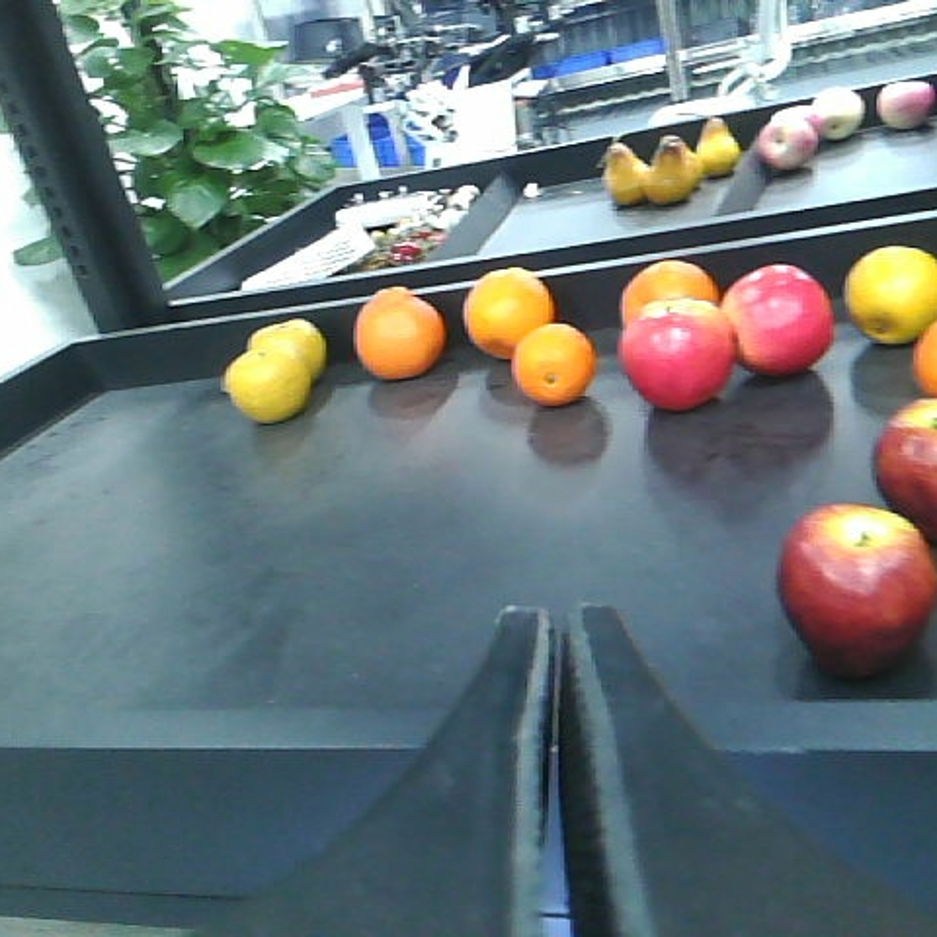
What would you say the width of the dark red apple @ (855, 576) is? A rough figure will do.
7 centimeters
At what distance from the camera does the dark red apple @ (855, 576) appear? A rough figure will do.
45 centimeters
